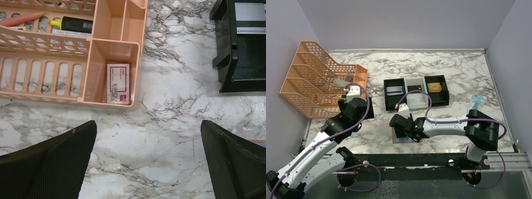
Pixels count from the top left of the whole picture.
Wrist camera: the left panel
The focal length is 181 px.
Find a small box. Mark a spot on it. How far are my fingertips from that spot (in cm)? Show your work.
Where the fingertips would meet: pixel (149, 124), depth ≈ 14.9 cm
Small box: pixel (118, 83), depth ≈ 29.7 cm
Ahead = object depth − fingertip depth = 29.7 − 14.9 = 14.8 cm
Right of the fingertips ≈ -5.7 cm
Down from the fingertips ≈ -4.9 cm
Total distance = √(ahead² + right² + down²) = √(14.8² + (-5.7)² + (-4.9)²) = 16.6 cm
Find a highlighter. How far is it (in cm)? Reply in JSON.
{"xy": [71, 23], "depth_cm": 30.1}
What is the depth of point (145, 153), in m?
0.304
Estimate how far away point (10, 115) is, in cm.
30.1
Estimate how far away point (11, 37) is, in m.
0.257
